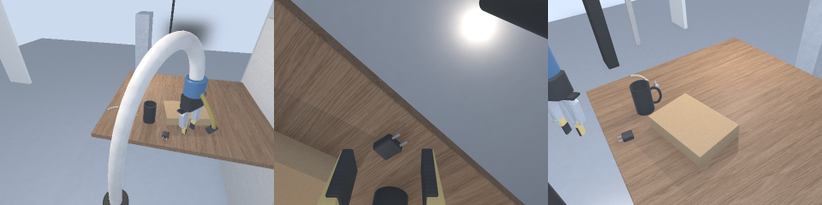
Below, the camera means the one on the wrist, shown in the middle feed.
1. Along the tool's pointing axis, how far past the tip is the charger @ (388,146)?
14.8 cm
